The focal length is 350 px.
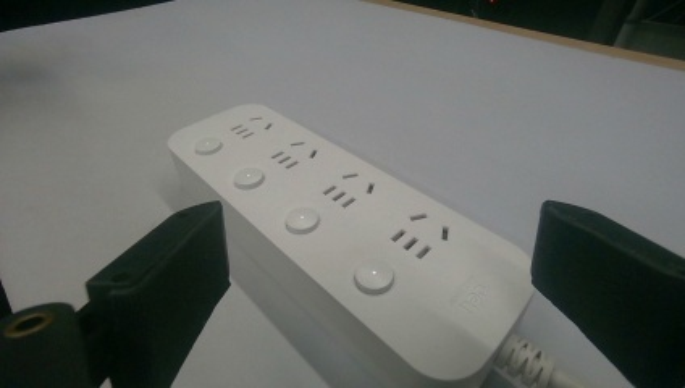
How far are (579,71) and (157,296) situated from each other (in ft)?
1.317

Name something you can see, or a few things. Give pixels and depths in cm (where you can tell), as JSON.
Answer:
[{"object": "round button", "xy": [374, 277], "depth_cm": 13.0}, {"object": "ribbed cable", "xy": [537, 362]}]

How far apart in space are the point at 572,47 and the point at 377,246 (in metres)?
0.383

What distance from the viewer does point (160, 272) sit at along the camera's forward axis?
6.3 centimetres

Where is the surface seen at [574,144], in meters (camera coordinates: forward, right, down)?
(0.248, 0.166, -0.036)

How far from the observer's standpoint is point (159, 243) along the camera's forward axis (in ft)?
0.232

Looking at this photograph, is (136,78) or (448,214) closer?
(448,214)

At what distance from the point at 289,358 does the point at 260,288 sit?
37 mm

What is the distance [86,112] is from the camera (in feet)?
0.973

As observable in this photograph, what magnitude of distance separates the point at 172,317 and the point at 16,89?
40.1cm

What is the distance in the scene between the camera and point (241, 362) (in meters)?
0.141

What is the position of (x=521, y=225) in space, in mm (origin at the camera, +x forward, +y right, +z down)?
(193, 99, 17)

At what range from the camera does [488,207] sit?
0.203 meters

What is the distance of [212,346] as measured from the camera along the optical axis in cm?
14.6

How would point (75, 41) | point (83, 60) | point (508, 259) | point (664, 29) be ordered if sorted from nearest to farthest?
point (508, 259) < point (83, 60) < point (75, 41) < point (664, 29)

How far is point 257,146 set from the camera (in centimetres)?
19.8

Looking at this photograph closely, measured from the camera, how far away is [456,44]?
396 millimetres

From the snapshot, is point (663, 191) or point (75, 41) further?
point (75, 41)
